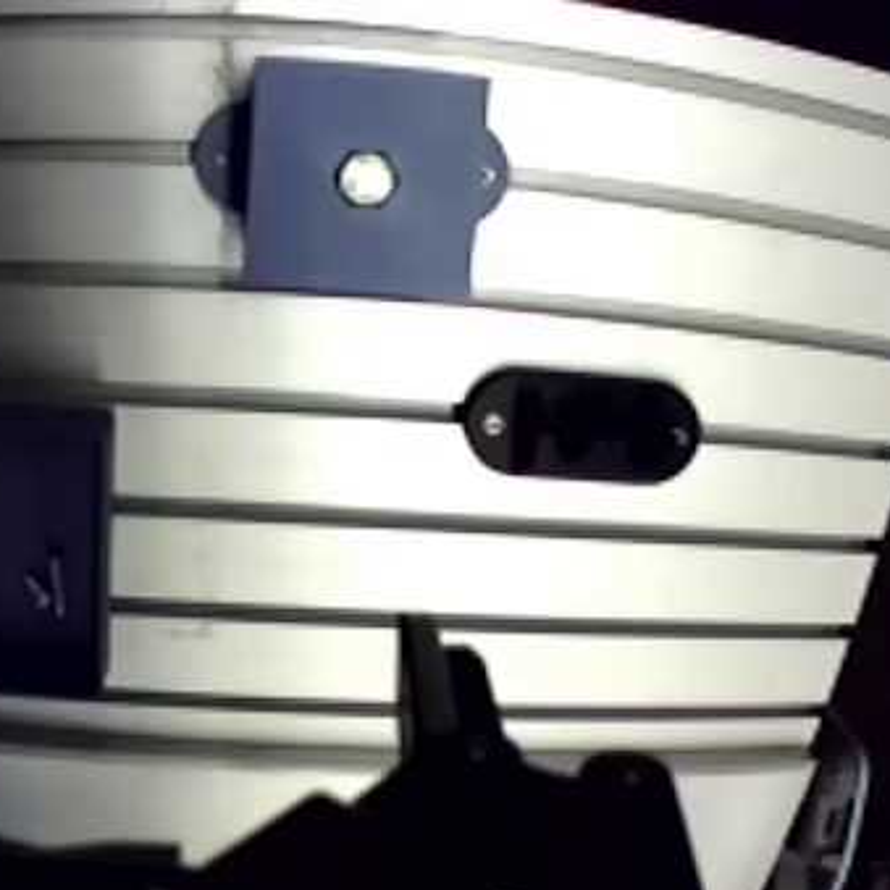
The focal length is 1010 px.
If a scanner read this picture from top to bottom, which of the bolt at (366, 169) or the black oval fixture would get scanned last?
The black oval fixture
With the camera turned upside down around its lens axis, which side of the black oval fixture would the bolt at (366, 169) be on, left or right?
Right
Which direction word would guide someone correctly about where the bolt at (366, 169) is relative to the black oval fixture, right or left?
Left
